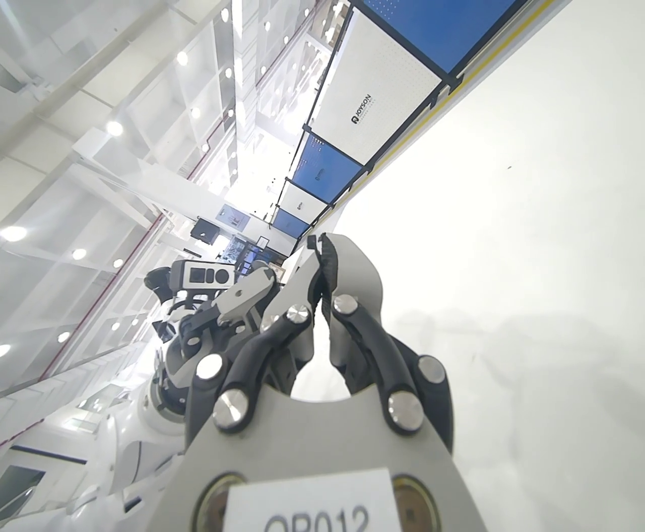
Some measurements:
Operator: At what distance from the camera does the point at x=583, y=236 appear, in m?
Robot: Somewhere near 0.140 m.
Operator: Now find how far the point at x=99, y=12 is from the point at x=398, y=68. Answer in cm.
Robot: ~464.3 cm
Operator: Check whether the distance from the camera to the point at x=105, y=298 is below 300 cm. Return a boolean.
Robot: false
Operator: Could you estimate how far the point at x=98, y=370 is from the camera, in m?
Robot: I'd estimate 4.812 m.
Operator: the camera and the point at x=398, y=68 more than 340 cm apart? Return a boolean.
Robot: false
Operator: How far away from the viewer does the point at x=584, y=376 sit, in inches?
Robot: Roughly 4.4 in from the viewpoint.
